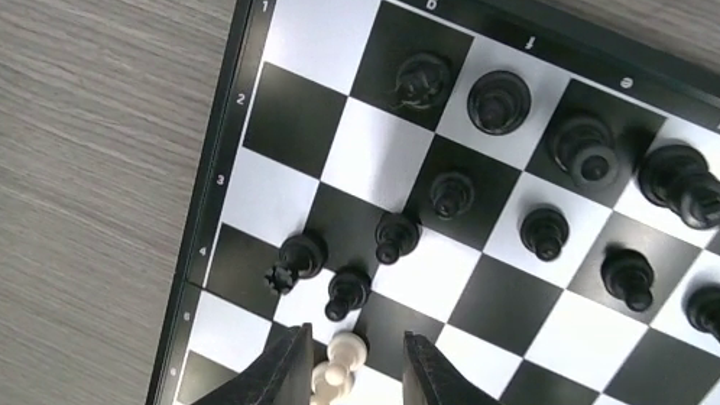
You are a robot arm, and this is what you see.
In this image, the closer of the board at [315, 149] and the black pawn at [712, 308] to the gripper's fingertips is the board.
The black pawn at [712, 308], when compared with the white pawn at [349, 352] in the photo, sits on the right.
The vertical direction in the picture that takes the white pawn at [349, 352] to the board at [315, 149] is up.
